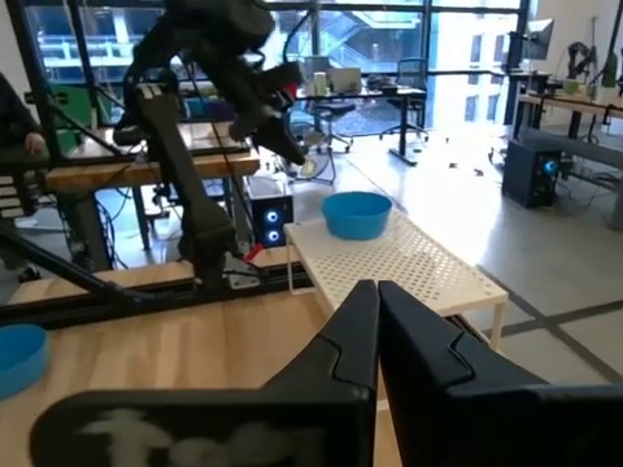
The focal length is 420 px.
- When you look at this photo, can you tell me which of the two, the point at (614, 81) or the point at (493, 108), is positioned farther away from the camera that took it? Answer in a sentence.
- The point at (493, 108) is farther.
- When you look at this photo, can you tell me which of the two, the point at (532, 79) or the point at (24, 418), is positioned farther away from the camera that took it? Answer in a sentence.
- The point at (532, 79) is farther.
- Let me know the depth of the point at (375, 97). (in cm) Tell me briefly.
- 477cm.
- The point at (331, 166) is how far from the camera? (in cm) Answer in a sentence.
- I'd say 465cm.
- What's the range from the camera to the point at (492, 94)? (in cm) Tell me briefly.
- 516cm from the camera.
- How far does the point at (492, 94) sit from the point at (532, 79)? (in cm) Tell me briefly.
- Somewhere around 157cm.
